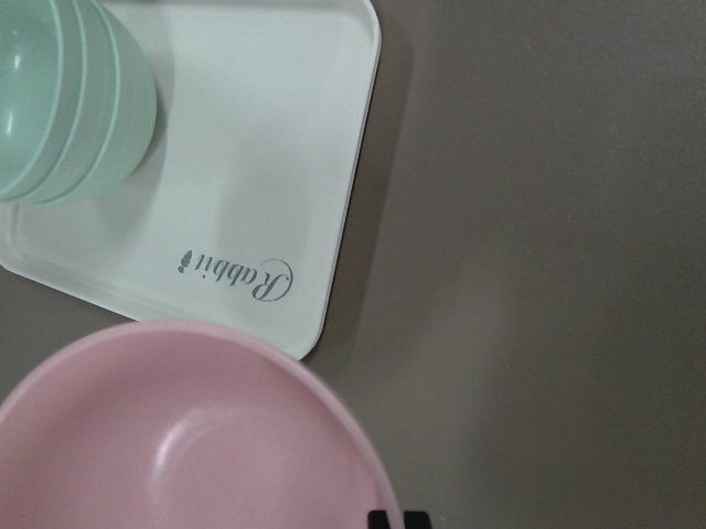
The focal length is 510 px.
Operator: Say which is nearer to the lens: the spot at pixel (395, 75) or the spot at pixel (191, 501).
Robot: the spot at pixel (191, 501)
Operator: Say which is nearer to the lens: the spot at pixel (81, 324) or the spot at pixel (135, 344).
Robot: the spot at pixel (135, 344)
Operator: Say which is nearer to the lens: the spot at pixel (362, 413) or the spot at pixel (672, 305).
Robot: the spot at pixel (672, 305)
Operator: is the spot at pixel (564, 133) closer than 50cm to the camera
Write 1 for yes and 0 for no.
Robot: 1
